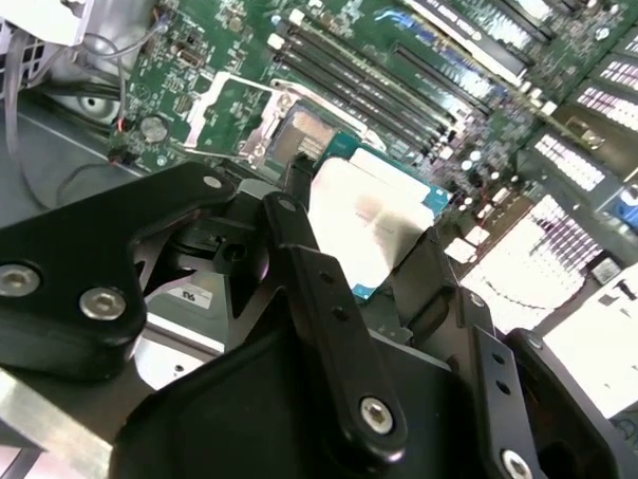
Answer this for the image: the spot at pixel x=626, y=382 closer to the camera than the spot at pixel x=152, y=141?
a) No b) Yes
a
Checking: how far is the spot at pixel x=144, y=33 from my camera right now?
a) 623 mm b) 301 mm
b
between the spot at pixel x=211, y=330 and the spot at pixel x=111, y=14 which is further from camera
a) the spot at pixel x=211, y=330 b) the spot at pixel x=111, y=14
b
